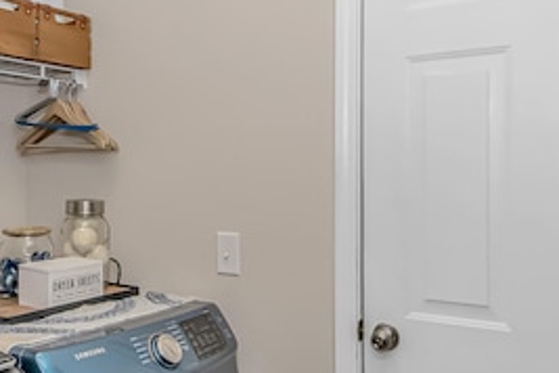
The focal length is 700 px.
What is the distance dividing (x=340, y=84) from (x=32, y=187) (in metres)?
1.11

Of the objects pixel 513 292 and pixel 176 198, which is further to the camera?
pixel 176 198

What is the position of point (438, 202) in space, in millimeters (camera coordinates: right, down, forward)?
(347, 33, 1658)

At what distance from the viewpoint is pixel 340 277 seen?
68.8 inches

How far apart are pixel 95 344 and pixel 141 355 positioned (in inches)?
4.5

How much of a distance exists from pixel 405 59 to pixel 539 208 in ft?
1.42

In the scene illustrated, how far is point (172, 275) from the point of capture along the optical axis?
6.56 feet

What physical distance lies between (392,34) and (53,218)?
1191 millimetres

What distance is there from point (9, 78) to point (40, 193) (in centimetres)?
39

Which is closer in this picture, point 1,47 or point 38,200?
point 1,47

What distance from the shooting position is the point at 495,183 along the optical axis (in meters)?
1.61

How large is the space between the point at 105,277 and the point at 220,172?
0.49 m

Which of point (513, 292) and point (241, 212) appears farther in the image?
point (241, 212)

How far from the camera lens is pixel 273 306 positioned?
6.07ft

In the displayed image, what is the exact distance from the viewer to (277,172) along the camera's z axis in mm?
1832

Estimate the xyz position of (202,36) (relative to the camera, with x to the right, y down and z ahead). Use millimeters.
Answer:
(-218, -417, 1927)

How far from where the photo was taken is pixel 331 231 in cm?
176

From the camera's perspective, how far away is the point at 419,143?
1.67m

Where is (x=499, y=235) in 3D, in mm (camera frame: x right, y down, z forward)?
(459, 102, 1605)

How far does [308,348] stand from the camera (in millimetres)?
1810

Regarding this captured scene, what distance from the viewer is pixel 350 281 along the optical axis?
68.6 inches
